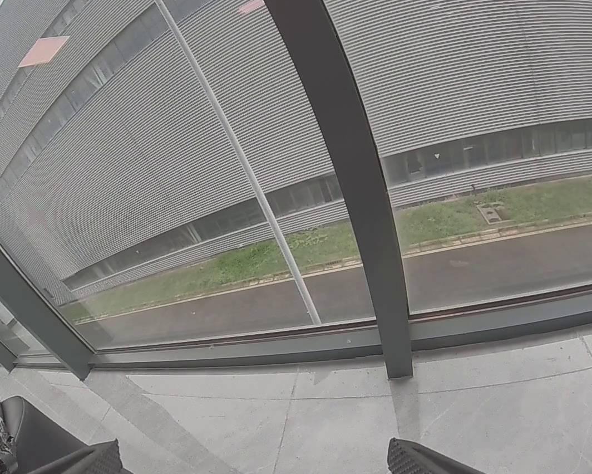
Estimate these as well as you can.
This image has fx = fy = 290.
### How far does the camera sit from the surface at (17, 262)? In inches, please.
36.2 inches

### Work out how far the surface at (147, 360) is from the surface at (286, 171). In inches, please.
36.8 inches

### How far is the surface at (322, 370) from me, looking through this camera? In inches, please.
30.6 inches

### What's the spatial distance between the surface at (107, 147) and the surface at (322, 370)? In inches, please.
33.1 inches

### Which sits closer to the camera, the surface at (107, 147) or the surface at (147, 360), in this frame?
the surface at (107, 147)

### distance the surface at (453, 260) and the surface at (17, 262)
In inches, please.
63.7 inches

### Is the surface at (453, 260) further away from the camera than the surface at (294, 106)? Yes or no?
yes

